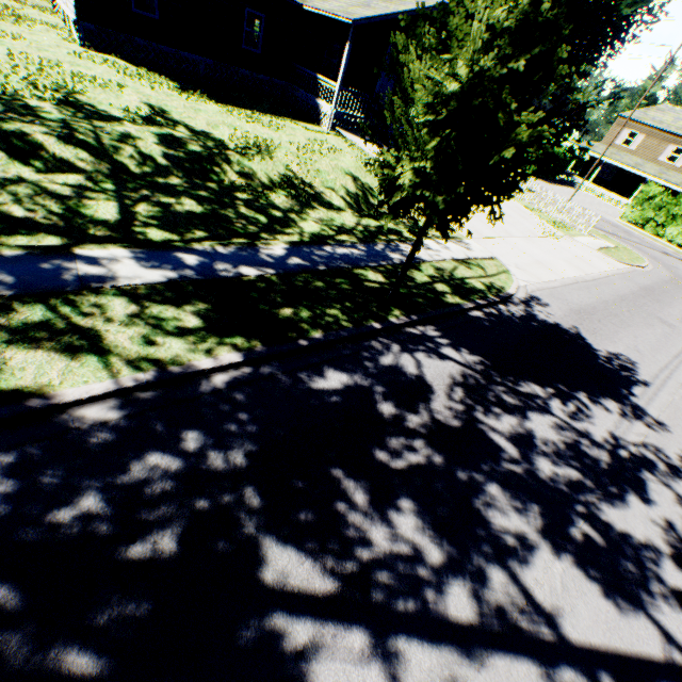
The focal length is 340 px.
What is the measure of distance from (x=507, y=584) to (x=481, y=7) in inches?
277

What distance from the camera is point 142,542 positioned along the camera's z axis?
10.6 ft

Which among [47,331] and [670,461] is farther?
[670,461]

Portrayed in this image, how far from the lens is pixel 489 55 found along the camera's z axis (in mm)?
4367

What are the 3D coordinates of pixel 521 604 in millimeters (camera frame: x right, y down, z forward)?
(2029, 2962, 3830)

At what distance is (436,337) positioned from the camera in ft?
24.5

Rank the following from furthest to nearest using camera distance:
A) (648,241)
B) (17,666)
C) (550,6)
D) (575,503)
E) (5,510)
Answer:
(648,241) > (575,503) > (550,6) > (5,510) > (17,666)

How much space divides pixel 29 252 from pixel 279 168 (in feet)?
25.5

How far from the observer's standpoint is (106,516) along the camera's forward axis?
3303 mm

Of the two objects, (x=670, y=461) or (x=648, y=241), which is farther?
(x=648, y=241)

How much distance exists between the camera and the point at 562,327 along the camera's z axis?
32.1 feet

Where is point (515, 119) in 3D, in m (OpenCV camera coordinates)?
(2.23, -2.83, 4.36)

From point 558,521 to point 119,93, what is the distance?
16.1 m

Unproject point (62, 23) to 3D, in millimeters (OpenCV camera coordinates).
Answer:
(-14301, -16270, 17500)

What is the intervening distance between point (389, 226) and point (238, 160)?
5274 millimetres

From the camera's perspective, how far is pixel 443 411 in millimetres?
5777

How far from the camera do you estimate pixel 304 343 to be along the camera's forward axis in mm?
5844

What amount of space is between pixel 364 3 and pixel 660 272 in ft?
71.1

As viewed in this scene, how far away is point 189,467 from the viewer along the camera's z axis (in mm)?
3873

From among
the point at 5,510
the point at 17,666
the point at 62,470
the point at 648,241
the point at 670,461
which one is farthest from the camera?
the point at 648,241

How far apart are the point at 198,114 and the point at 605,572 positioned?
1602 centimetres

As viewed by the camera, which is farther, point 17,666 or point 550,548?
point 550,548

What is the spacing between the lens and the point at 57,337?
448cm
